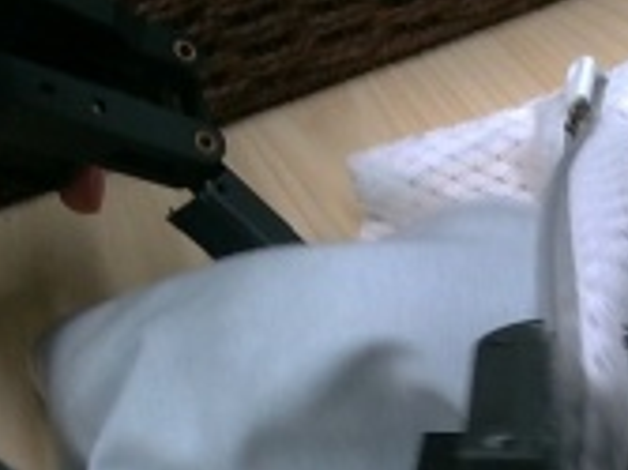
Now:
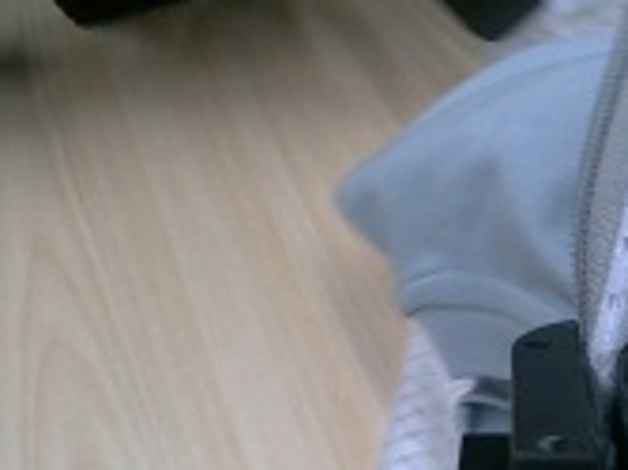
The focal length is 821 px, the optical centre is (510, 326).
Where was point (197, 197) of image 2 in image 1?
out of view
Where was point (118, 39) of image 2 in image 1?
out of view
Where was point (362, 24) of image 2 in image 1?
hidden
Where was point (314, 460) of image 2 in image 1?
out of view
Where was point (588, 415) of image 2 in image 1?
on the gripper
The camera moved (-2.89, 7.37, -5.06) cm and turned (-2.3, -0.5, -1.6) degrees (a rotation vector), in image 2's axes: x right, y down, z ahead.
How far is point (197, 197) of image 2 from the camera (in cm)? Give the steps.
In image 1: out of view, so can't triangulate
Depth by eye ≈ 25.7 cm
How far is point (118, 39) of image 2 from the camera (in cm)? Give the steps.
In image 1: out of view, so can't triangulate
Depth by eye ≈ 31.6 cm
